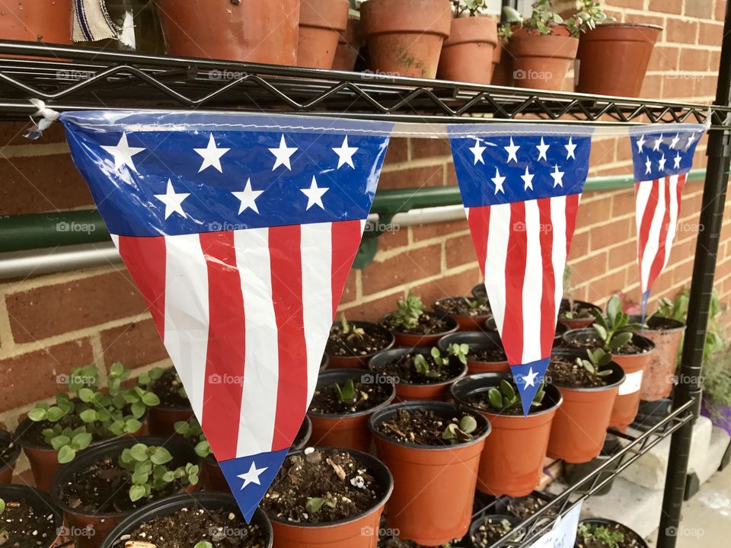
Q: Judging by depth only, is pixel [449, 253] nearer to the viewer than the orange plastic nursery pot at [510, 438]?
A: No.
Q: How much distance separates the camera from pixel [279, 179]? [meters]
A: 0.49 m.
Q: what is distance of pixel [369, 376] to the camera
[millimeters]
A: 796 mm.
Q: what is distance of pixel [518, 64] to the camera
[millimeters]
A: 889 mm.
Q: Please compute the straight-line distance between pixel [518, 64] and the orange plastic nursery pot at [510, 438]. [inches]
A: 17 in.
